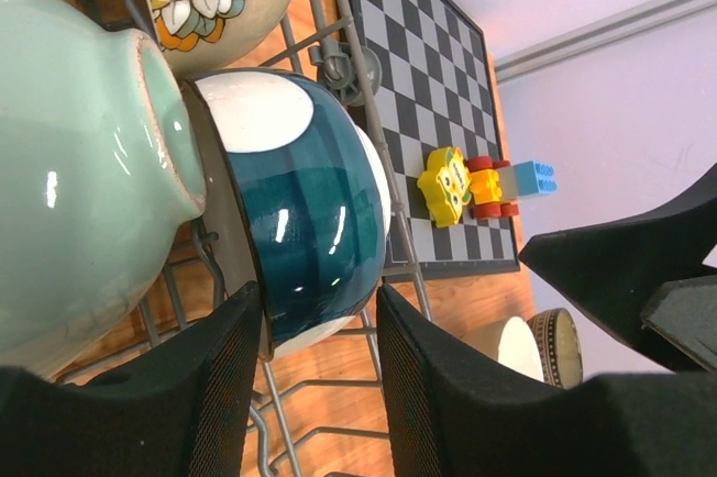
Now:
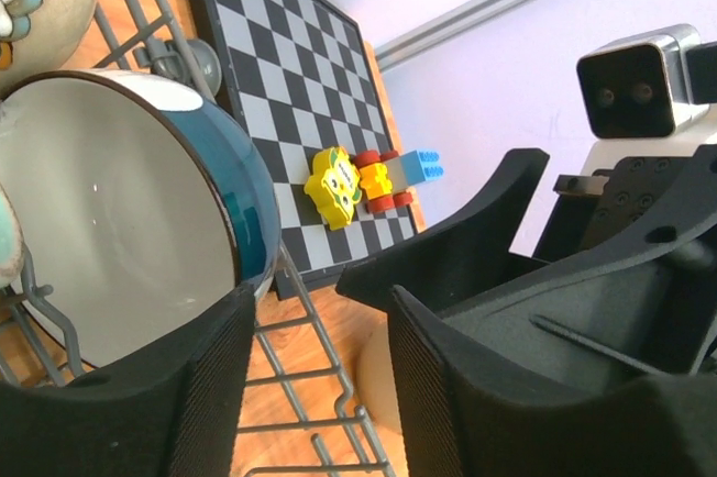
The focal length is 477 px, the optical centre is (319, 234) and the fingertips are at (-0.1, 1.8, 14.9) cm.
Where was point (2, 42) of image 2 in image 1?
[219, 17]
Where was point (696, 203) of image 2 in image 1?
out of view
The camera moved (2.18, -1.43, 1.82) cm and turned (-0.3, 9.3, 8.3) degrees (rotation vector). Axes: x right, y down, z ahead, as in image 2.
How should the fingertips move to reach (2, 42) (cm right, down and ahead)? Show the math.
In image 1: (219, 17)
Lens distortion: small
With the camera's turn undone = (219, 17) rotated by (0.3, -9.3, -8.3) degrees = (101, 25)
Shift in x = 101 - 2 = 99 px
Pixels from centre = 101 - 319 = -218 px
Depth = (focal length * move right - pixels from centre * move ahead) / shift = (477 * 2.18 - (-218) * 1.82) / 99 = (1039.86 - (-396.76)) / 99 = 1436.62 / 99 = 14.5 cm
Right of the camera: about -9.8 cm
Down from the camera: about -5.9 cm
From the fingertips = (right, down, depth) - fingertips = (-9.8, -5.9, 14.5) - (-0.1, 1.8, 14.9) = (-9.7, -7.7, -0.4) cm
Would closing now pinch that exact spot? no
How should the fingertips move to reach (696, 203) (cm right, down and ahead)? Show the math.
In image 1: out of view, so can't triangulate
Depth by eye: about 14.2 cm
Right of the camera: about 11.4 cm
Down from the camera: about -0.9 cm
From the fingertips = (right, down, depth) - fingertips = (11.4, -0.9, 14.2) - (-0.1, 1.8, 14.9) = (11.5, -2.7, -0.7) cm
Would closing now pinch that exact spot? no
